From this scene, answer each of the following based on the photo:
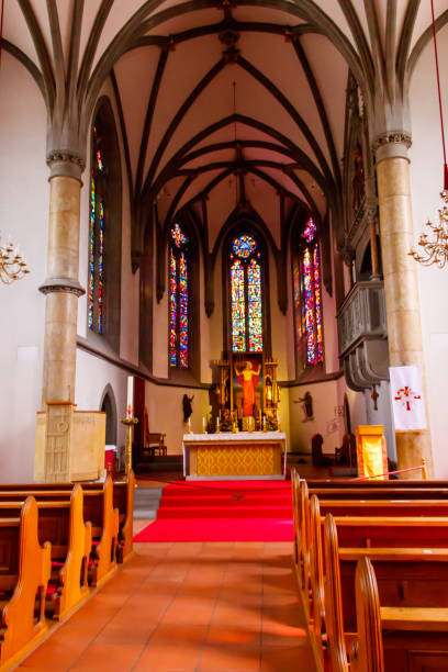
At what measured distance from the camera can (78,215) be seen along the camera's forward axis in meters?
11.3

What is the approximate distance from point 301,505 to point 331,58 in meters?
12.9

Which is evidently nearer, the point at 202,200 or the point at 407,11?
the point at 407,11

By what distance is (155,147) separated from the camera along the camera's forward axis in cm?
1705

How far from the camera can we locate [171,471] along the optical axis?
1541 centimetres

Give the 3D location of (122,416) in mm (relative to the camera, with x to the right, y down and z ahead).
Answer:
(-2949, 2343, 15562)

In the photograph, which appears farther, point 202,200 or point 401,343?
point 202,200

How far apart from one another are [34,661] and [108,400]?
37.3 ft

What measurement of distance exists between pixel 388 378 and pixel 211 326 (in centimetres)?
1336

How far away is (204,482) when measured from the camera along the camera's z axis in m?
11.5

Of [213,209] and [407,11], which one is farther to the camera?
[213,209]

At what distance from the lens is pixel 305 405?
2108 centimetres

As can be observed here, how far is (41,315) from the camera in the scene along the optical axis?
10930 mm

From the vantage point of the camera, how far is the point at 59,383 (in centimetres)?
1041

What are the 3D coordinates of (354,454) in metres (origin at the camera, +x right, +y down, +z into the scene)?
(3.66, 3.32, 15.09)

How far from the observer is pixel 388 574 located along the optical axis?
2678 millimetres

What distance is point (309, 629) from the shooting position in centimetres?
397

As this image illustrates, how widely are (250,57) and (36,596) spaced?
15216 mm

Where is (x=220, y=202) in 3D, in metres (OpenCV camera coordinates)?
(-0.17, -5.85, 23.50)

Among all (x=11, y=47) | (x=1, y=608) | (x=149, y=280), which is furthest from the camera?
(x=149, y=280)

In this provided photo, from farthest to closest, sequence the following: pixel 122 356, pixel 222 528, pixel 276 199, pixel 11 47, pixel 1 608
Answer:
pixel 276 199 → pixel 122 356 → pixel 11 47 → pixel 222 528 → pixel 1 608

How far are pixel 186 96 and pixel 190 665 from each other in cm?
1597

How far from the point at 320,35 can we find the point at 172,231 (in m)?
10.1
